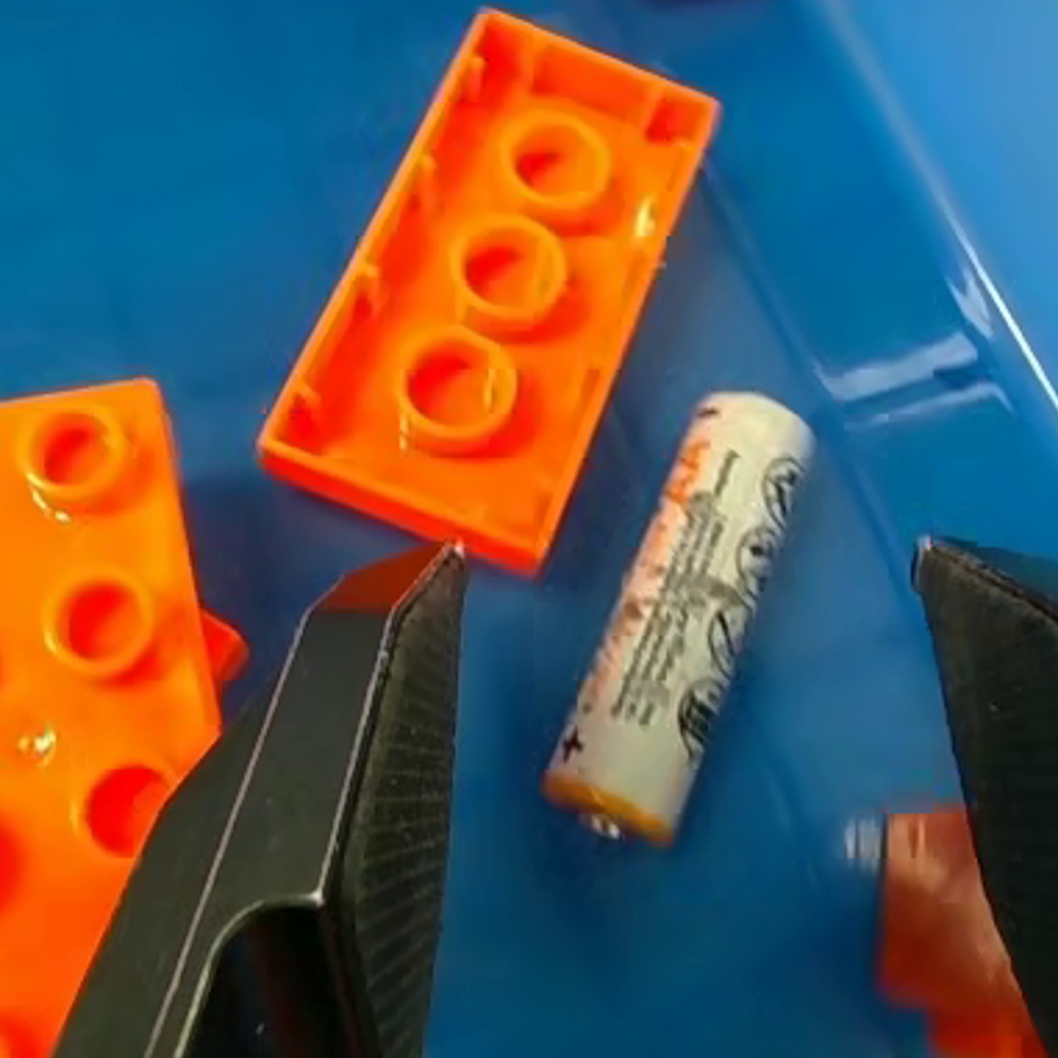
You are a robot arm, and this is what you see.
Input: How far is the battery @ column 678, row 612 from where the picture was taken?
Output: Estimated at 11.5 cm.
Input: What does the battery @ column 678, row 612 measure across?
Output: I'd put it at 1.4 cm.
